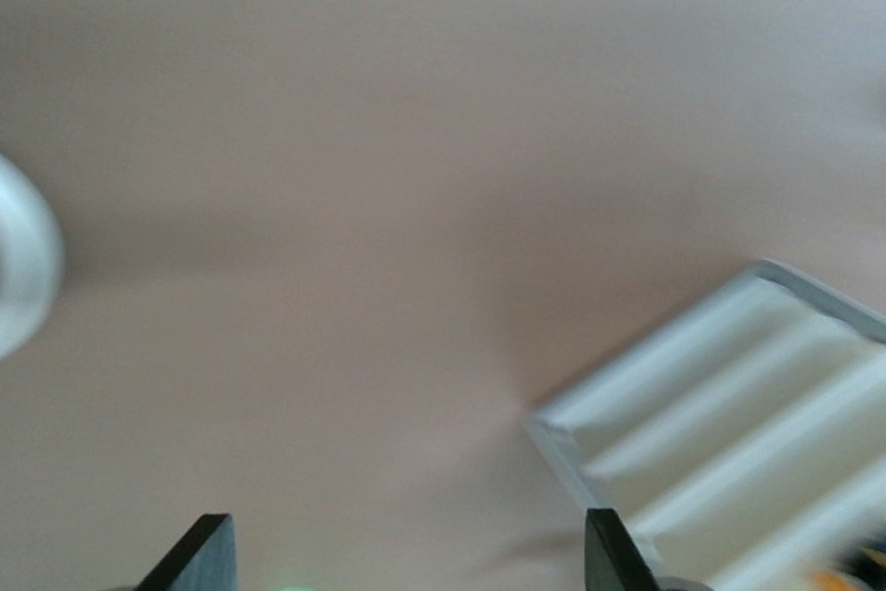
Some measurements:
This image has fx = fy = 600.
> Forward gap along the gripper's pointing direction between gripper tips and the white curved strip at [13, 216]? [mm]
Around 183 millimeters
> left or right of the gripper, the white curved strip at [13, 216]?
Left
